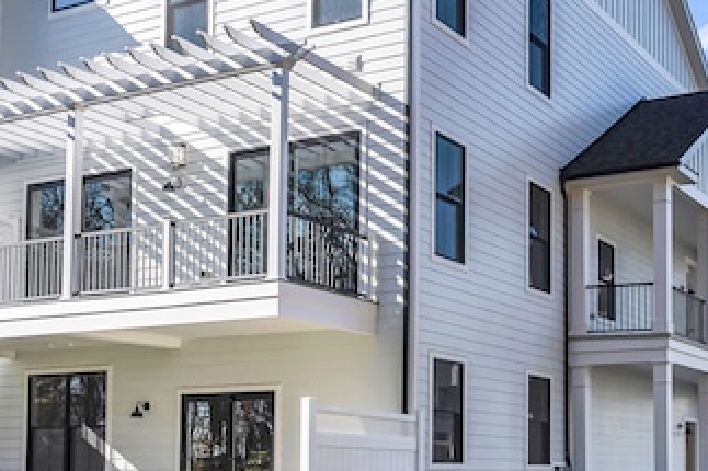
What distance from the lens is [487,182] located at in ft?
59.7

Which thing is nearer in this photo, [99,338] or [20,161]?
[99,338]

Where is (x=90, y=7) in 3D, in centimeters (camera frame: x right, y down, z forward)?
(-382, -331, 1979)

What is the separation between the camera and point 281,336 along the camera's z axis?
666 inches

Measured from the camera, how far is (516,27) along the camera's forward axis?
19.4m

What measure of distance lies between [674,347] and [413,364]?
5.08 meters

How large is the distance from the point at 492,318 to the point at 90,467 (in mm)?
5748

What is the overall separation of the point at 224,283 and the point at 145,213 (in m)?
3.44

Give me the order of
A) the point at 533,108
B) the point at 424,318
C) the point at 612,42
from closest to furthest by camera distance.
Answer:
the point at 424,318, the point at 533,108, the point at 612,42

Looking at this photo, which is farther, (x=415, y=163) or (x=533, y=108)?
(x=533, y=108)

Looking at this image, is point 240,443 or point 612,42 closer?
point 240,443

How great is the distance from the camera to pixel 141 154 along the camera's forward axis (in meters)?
18.6

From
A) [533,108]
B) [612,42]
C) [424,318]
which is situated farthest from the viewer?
[612,42]

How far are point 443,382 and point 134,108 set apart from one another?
213 inches

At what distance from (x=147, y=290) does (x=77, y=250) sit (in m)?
1.30

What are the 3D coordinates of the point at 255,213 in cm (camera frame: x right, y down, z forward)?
(-112, -25, 1553)

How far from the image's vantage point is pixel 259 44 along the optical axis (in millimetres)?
14873

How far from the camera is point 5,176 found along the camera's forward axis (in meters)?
20.0

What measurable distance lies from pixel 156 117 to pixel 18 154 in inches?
109

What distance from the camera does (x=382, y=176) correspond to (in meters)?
16.5

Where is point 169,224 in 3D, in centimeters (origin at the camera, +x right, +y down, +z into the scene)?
(-216, -13, 1603)

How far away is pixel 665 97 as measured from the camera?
24.6 m

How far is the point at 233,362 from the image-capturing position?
684 inches
